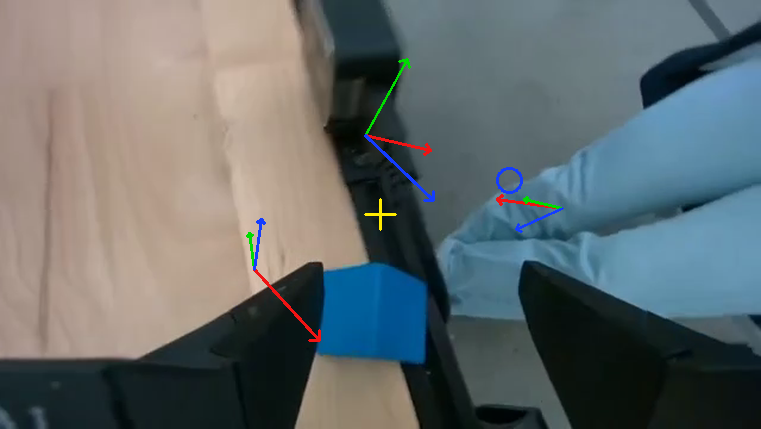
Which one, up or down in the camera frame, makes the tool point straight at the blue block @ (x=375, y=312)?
down
